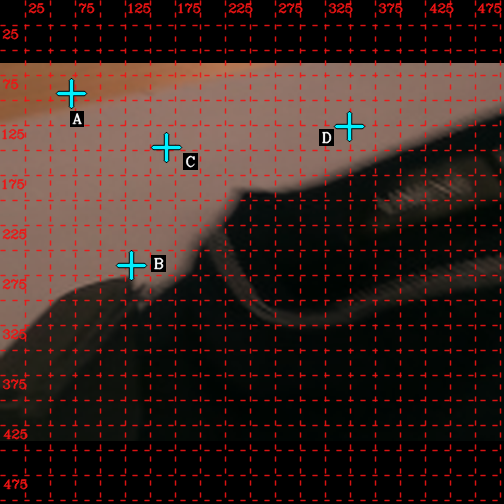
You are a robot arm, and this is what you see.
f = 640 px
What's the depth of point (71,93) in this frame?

0.347 m.

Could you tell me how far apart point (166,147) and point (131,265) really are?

0.070 m.

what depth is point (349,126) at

0.329 m.

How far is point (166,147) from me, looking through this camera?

0.300 m.

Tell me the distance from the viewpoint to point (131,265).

0.255 m.

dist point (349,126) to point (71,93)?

0.147 m.

